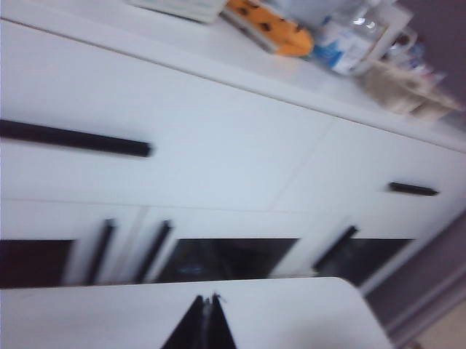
Q: The black handle located at (13,130): how far in front of the fingers, along the direction the hand points?
A: 206 mm
Q: The black handle located at (13,130) is on the left or the right of the end effector?
A: left
